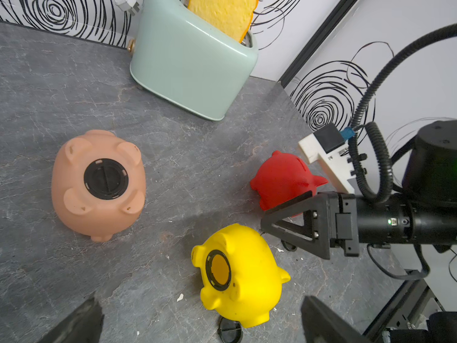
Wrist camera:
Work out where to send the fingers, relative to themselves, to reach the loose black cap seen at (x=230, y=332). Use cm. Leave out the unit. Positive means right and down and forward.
[4, 22, 11]
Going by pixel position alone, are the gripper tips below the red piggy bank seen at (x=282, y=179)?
yes
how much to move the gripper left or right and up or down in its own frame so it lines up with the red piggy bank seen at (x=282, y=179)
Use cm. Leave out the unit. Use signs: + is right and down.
[15, 7]
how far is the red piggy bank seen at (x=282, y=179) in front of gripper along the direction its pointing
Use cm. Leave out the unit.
29
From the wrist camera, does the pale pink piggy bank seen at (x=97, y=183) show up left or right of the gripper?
left
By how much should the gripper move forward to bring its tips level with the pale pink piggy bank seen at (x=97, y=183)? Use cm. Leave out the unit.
13
